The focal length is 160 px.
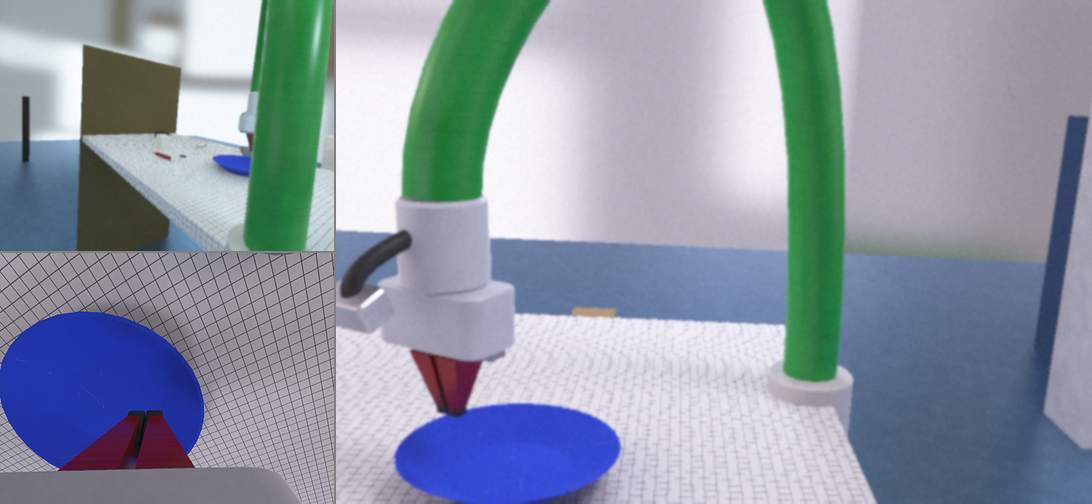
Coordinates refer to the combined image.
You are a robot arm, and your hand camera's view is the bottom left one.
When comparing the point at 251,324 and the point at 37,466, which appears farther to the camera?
the point at 37,466

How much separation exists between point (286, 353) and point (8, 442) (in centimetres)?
30.6

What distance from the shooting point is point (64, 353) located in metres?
0.133

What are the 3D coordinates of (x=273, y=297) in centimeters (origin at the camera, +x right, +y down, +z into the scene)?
(8.2, -6.2, 12.5)

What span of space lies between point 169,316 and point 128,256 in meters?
0.049

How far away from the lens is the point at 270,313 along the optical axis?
12.9 cm

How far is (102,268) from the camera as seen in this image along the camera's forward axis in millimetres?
117

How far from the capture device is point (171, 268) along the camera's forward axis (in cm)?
11.7

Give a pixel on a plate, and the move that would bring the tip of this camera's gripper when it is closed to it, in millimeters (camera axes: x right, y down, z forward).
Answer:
(93,383), offset (-54, -21, 43)

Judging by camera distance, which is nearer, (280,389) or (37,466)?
(280,389)

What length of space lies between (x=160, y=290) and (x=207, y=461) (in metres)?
0.192

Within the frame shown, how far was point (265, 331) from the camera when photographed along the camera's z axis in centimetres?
13.5

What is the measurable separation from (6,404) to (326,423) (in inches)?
12.21

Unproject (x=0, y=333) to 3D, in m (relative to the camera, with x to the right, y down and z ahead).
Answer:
(-0.140, -0.038, 0.136)

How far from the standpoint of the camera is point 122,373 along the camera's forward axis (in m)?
0.146

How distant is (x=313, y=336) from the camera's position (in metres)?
0.137

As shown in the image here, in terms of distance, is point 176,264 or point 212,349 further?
point 212,349

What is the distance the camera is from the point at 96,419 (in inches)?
6.59
